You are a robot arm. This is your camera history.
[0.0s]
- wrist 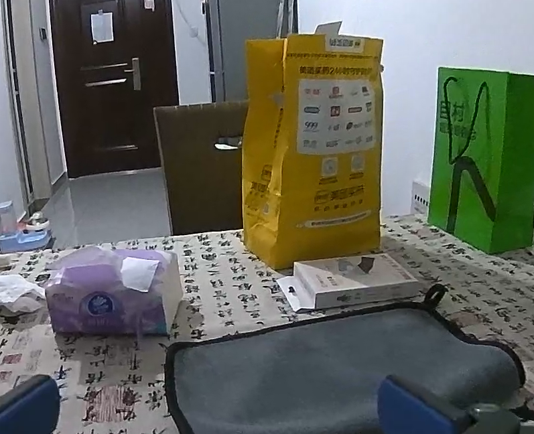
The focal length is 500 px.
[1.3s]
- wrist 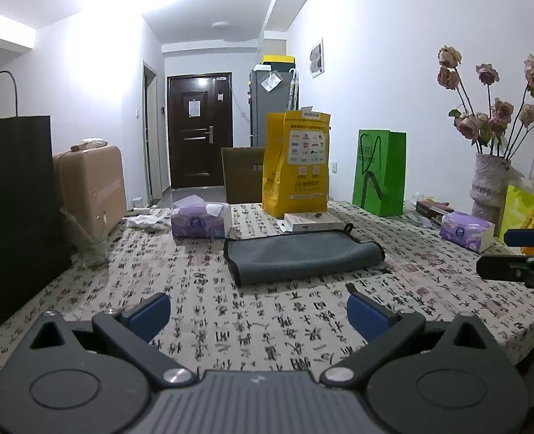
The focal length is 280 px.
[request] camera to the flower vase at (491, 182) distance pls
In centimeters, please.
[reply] about 60.4 cm
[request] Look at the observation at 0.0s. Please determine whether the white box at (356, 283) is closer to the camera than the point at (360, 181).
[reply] yes
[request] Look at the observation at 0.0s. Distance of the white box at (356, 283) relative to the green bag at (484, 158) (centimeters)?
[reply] about 30.3 cm
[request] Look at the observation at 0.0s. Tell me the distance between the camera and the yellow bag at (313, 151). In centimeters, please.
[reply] about 62.0 cm
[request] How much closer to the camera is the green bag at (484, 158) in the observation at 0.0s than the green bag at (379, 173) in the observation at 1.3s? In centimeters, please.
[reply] 10.9 cm
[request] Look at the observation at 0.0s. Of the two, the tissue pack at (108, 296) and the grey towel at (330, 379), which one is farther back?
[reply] the tissue pack
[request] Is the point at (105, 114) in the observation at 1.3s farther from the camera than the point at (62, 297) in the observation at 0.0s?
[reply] yes
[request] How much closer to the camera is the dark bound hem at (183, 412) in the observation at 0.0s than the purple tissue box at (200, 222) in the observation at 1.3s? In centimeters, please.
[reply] 27.0 cm
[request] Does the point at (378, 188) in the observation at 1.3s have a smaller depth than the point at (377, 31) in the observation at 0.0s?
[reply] yes
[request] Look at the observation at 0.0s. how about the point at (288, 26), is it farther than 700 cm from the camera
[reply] no
